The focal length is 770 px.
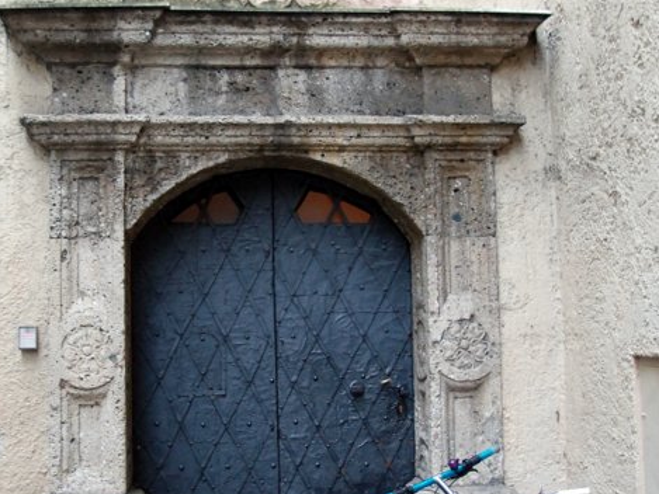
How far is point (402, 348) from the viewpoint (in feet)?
12.3

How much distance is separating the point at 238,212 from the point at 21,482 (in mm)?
1570

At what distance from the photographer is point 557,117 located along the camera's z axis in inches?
144

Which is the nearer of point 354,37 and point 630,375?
point 630,375

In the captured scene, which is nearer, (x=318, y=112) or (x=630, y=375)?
(x=630, y=375)

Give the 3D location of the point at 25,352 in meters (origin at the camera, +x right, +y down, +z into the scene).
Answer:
(-1.35, 0.47, 3.35)

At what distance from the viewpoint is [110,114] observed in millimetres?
3405

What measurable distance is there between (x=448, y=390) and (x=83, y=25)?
2.31 meters

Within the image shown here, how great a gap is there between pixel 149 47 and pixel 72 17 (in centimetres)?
35

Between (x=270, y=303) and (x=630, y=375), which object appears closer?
(x=630, y=375)

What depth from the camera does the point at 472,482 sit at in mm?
3525

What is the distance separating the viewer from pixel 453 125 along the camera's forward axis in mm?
3559

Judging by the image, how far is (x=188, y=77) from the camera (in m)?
3.55

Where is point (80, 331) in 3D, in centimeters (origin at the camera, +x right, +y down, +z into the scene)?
(-110, 37, 334)

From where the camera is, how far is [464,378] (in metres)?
3.54

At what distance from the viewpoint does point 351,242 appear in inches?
149

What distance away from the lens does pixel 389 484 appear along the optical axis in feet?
12.1

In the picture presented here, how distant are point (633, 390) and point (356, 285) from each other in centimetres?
132

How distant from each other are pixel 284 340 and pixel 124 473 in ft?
3.11

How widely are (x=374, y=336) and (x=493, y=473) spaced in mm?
826

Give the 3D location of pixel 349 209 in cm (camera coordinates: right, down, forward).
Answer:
(9, -18, 382)
